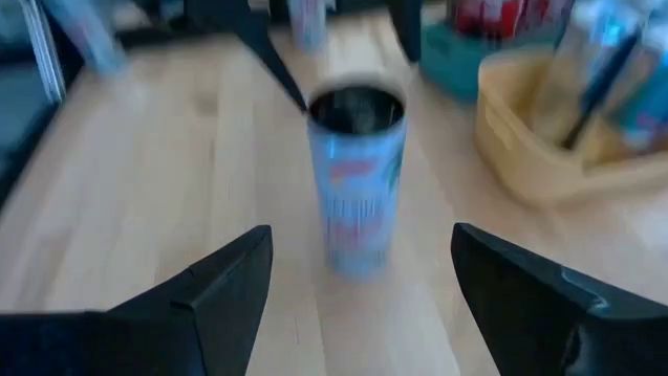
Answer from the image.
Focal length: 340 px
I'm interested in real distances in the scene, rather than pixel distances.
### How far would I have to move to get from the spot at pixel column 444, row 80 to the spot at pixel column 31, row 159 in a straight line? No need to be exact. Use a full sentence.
In the real scene, the spot at pixel column 444, row 80 and the spot at pixel column 31, row 159 are separated by 53 centimeters, point to point.

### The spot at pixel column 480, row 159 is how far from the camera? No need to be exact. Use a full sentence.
The spot at pixel column 480, row 159 lies at roughly 36 centimeters from the camera.

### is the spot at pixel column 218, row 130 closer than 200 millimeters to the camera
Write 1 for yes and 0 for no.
0

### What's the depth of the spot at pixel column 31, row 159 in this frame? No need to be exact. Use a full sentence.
The z-distance from the camera to the spot at pixel column 31, row 159 is 43 centimeters.

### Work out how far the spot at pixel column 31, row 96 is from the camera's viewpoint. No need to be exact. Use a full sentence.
The z-distance from the camera to the spot at pixel column 31, row 96 is 52 centimeters.

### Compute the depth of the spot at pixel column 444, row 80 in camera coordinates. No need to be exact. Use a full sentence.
In this image, the depth of the spot at pixel column 444, row 80 is roughly 43 centimeters.

